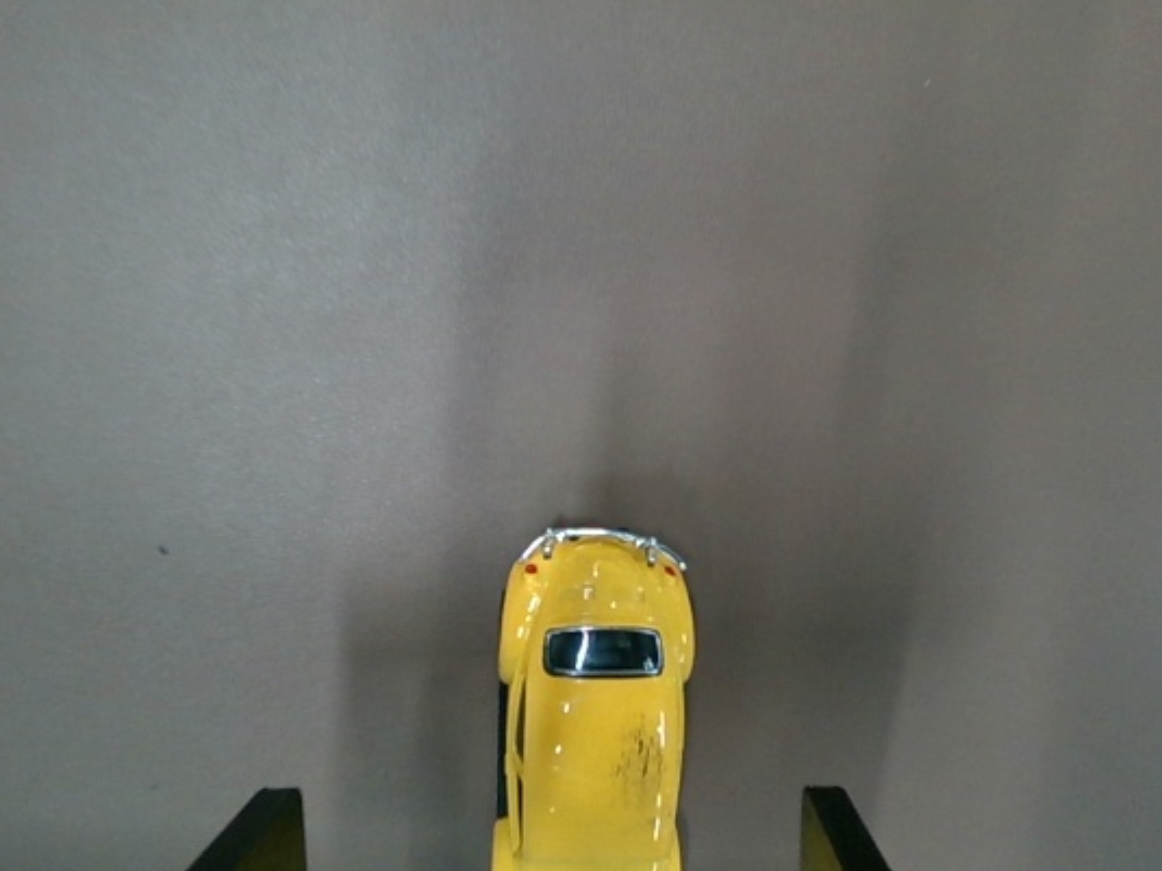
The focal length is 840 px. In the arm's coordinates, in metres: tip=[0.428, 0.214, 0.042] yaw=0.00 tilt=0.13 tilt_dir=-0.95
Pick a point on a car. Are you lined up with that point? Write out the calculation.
Car: pixel (598, 648)
Spot straight below the gripper: (554, 771)
Offset right in the image ~ 0.010 m
Offset up in the image ~ 0.026 m
Image right, in the arm's axes = (cos(yaw), sin(yaw)) = (cos(0.00), sin(0.00)) = (1.000, 0.000)
Image up, in the arm's axes = (-sin(yaw), cos(yaw)) = (0.000, 1.000)
Move = offset right * image right + offset up * image up = 0.010 * (1.000, 0.000) + 0.026 * (0.000, 1.000) = (0.010, 0.026) m
New position = tip + move = (0.428, 0.214) + (0.010, 0.026) = (0.438, 0.240) m
Length of the move = sqrt(0.010**2 + 0.026**2) = 0.028 m
Lined up (within 0.02 m)? 0.028 >= 0.02, so no
